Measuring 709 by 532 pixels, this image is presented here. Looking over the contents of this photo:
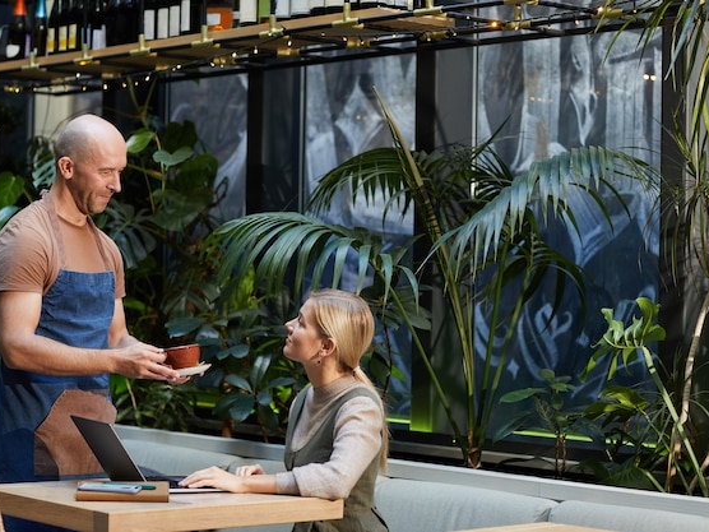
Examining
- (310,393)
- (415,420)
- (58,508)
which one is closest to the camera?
(58,508)

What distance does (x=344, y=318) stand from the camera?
4.98m

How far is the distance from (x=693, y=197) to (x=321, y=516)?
1.69 metres

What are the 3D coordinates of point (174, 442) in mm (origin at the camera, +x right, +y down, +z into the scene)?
(-706, 689, 7533)

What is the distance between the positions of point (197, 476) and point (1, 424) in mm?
579

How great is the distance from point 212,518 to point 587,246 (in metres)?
3.05

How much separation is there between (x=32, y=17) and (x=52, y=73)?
0.60 meters

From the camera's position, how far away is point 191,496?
174 inches

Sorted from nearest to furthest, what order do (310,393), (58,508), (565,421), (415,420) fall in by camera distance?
(58,508), (310,393), (565,421), (415,420)

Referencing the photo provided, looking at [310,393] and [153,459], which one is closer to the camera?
[310,393]

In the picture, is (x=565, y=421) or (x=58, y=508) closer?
(x=58, y=508)

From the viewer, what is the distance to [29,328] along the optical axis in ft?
15.4

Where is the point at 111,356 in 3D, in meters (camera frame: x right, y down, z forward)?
(-0.58, 0.22, 4.62)

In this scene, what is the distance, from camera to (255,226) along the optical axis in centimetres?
661

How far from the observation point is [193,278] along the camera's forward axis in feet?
25.8

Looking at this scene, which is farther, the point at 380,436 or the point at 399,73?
the point at 399,73

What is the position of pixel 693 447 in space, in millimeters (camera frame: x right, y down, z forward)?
(1071, 573, 6101)

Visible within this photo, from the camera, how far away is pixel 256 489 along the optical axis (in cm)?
462

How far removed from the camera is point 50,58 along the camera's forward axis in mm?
8238

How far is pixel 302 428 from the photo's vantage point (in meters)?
5.02

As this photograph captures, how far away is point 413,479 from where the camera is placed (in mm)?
6302

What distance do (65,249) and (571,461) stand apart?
7.90 feet

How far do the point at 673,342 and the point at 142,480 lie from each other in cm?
239
